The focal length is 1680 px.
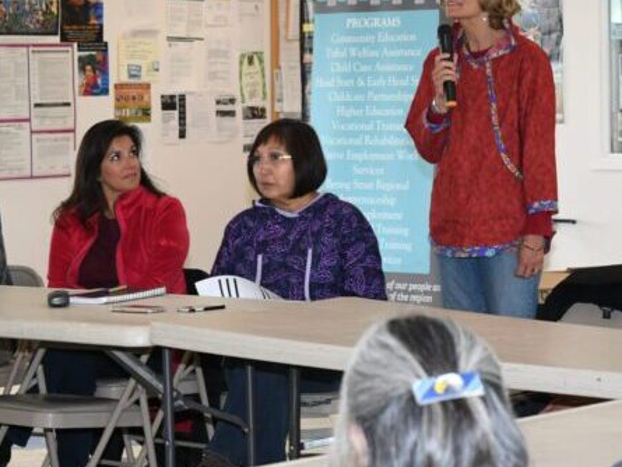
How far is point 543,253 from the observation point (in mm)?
5351

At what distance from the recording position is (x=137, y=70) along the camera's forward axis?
950 centimetres

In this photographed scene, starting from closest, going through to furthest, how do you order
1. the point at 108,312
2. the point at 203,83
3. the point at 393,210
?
the point at 108,312, the point at 393,210, the point at 203,83

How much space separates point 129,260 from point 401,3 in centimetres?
186

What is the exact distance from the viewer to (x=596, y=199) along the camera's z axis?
21.2 ft

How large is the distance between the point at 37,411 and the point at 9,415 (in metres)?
0.12

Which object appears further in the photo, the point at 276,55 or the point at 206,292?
the point at 276,55

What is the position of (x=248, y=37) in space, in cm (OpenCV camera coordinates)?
(-37, -117, 1010)

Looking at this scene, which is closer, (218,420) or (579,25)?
(218,420)

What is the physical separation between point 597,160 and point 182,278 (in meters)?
1.81

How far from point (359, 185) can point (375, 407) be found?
5.27 m

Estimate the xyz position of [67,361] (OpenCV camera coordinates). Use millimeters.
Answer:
(-789, 416, 5503)

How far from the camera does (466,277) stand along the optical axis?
5468mm

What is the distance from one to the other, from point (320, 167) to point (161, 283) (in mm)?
673

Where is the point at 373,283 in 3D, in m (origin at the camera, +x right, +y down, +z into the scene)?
(0.20, 0.15, 5.23)

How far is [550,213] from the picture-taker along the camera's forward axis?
531 centimetres

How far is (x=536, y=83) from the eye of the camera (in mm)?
5346

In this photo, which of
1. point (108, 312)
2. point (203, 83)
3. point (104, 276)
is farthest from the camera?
point (203, 83)

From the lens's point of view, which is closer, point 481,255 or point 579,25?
point 481,255

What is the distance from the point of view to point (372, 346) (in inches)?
67.6

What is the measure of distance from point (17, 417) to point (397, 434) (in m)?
3.36

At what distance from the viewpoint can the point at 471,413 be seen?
1681mm

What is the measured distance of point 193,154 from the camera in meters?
9.93
